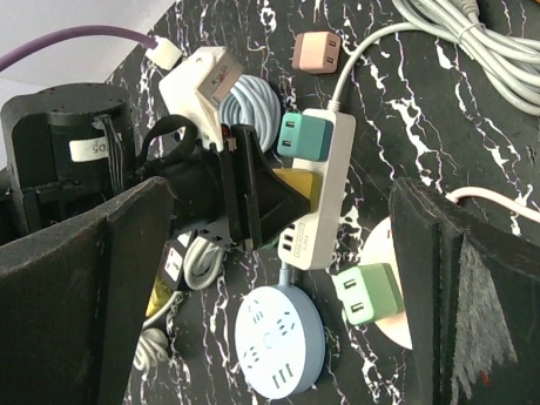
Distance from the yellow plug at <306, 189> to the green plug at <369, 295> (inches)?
approximately 4.5 inches

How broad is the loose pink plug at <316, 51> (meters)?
approximately 0.051 meters

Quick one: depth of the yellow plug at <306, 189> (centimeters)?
approximately 42.3 centimeters

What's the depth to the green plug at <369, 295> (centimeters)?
approximately 34.2 centimeters

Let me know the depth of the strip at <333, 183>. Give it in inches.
approximately 17.9 inches

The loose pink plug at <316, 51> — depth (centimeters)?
approximately 48.5 centimeters

